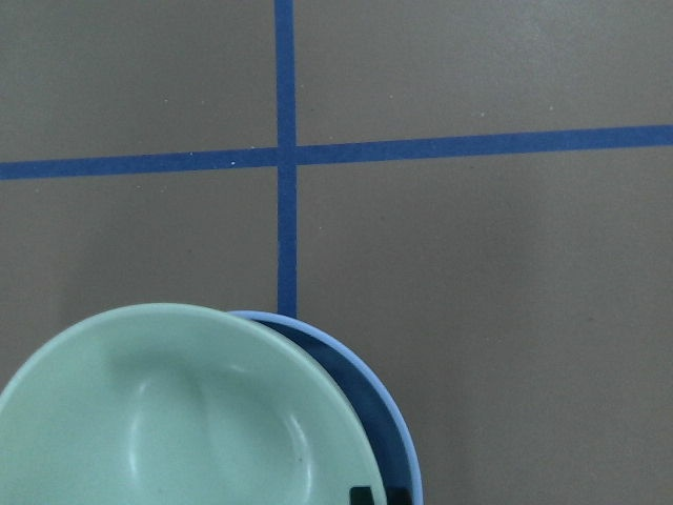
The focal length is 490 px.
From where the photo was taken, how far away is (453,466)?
0.746 ft

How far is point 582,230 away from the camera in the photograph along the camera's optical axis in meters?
0.229

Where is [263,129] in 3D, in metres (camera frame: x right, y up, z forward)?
(-0.038, 0.063, 0.253)

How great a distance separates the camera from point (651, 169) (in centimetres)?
22.7

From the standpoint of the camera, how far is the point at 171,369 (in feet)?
0.633

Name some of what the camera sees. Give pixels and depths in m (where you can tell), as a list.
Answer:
- green bowl (178, 422): 0.199 m
- blue bowl (382, 412)

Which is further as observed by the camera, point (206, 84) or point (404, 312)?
point (206, 84)

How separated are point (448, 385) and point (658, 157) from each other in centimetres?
14.6

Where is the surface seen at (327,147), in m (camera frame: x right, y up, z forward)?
(-0.005, 0.053, 0.248)

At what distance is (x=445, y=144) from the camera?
0.788ft

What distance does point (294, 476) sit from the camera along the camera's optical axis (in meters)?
0.195

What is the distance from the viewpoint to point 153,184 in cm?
25.9

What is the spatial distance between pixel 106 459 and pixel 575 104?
0.857 ft

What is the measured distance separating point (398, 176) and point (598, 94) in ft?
0.338

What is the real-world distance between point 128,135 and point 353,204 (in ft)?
0.424

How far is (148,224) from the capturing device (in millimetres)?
258

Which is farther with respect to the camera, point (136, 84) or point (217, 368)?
point (136, 84)

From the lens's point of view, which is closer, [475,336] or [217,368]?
[217,368]
